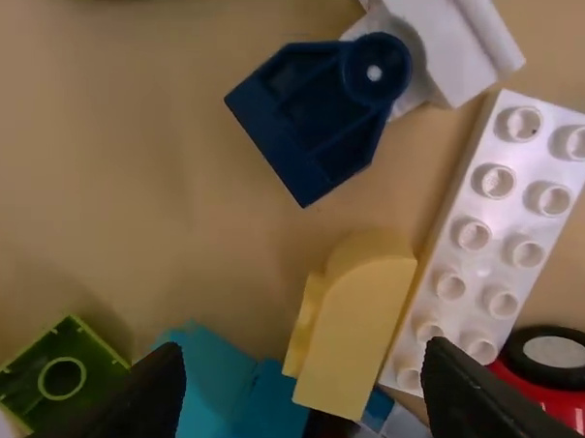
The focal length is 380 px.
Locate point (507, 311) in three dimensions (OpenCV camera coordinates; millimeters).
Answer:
(66, 28, 113)

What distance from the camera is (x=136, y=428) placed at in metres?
0.070

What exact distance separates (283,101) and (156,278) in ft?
0.281

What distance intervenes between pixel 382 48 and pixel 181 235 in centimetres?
8.9

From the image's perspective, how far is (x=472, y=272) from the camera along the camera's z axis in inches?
4.46

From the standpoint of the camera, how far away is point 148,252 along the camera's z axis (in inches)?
5.34

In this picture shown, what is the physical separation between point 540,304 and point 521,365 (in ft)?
0.079

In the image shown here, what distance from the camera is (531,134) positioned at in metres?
0.103

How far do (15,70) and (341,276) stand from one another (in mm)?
125

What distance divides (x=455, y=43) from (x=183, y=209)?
95mm

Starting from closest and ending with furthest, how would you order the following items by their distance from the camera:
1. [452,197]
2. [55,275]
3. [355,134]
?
[355,134] < [452,197] < [55,275]

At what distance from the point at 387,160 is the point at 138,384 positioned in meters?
0.089

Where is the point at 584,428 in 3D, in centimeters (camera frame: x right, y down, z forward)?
(7.7, 5.5, 9.6)

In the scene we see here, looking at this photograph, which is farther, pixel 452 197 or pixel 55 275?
pixel 55 275

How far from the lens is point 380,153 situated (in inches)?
4.61

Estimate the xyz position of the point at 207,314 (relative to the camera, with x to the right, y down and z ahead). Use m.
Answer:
(-0.031, 0.035, 0.138)

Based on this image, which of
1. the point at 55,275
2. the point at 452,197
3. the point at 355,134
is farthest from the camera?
the point at 55,275

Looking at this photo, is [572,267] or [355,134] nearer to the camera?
[355,134]

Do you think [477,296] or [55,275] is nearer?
[477,296]

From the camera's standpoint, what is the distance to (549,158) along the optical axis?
104 mm

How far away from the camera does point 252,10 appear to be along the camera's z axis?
0.113 meters

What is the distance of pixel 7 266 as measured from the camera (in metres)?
0.144

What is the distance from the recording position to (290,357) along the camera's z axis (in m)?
0.108
